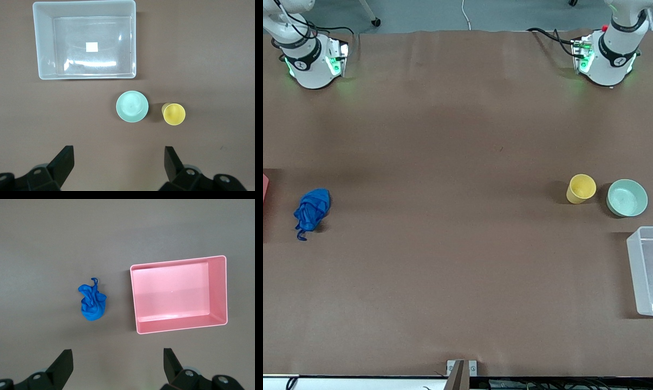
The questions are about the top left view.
does pixel <12, 48> exceed 30 centimetres in distance from the camera
(yes/no) -> Yes.
How far is pixel <160, 112> to the cup at <174, 114>? Report lengths in cm. No need to be exact. -> Around 6 centimetres.
How far is the cup at <174, 114> from where the picture was taken? Report lengths in cm. No need to be exact. -> It's roughly 58 centimetres from the lens.
If I'm looking through this camera, how far away is pixel <128, 151>? Report lengths in cm. No need to be exact. -> Somewhere near 64 centimetres.
So which is further, pixel <160, 112> or pixel <49, 164>? -> Pixel <160, 112> is further away.
Estimate the camera's range to pixel <31, 9>. Report lengths in cm. No need to be exact. -> It's 57 centimetres away.
